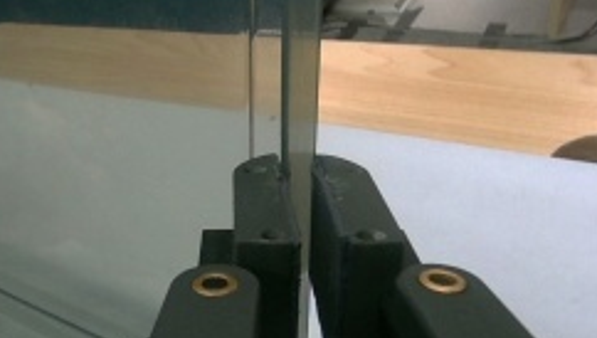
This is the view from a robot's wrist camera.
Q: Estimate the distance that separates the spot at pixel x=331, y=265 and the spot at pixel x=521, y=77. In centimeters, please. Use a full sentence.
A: From the spot at pixel x=331, y=265 to the spot at pixel x=521, y=77 it is 25.2 cm.
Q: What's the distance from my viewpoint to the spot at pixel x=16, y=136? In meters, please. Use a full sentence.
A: The estimated depth of the spot at pixel x=16, y=136 from the camera is 0.165 m.
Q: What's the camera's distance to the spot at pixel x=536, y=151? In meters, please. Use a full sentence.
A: The estimated depth of the spot at pixel x=536, y=151 from the camera is 0.259 m.
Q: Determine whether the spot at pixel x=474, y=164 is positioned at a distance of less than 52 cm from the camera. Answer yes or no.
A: yes
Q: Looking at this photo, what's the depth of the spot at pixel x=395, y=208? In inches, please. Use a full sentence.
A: The spot at pixel x=395, y=208 sits 8.8 in from the camera.
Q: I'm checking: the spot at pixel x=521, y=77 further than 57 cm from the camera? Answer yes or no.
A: no
